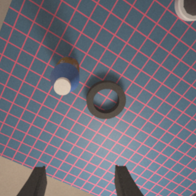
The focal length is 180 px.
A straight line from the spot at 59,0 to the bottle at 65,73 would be 21.9 cm long.
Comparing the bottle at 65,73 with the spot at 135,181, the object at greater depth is the spot at 135,181.
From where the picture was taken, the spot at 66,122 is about 54.8 cm away.
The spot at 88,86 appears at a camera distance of 51.4 cm.
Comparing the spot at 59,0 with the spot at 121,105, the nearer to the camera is the spot at 59,0.
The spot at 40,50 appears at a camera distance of 46.5 cm.
